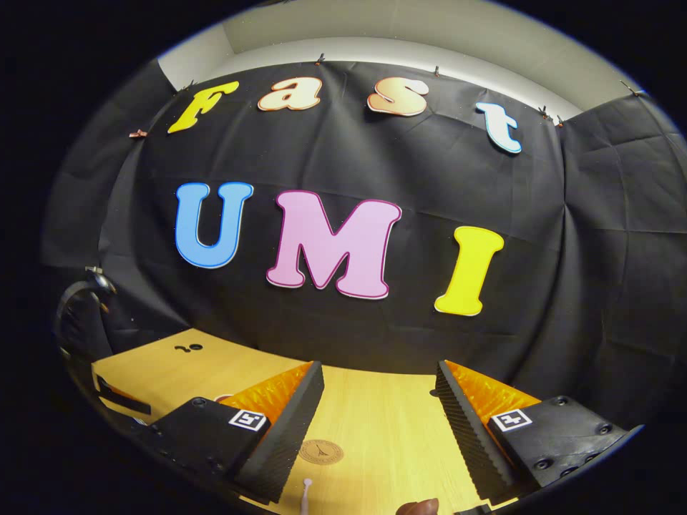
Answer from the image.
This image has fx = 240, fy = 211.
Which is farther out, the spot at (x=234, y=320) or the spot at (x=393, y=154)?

the spot at (x=234, y=320)

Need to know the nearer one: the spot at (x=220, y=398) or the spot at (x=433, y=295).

the spot at (x=220, y=398)

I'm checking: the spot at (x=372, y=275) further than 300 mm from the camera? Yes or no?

yes

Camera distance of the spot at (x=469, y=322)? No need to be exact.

approx. 644 mm

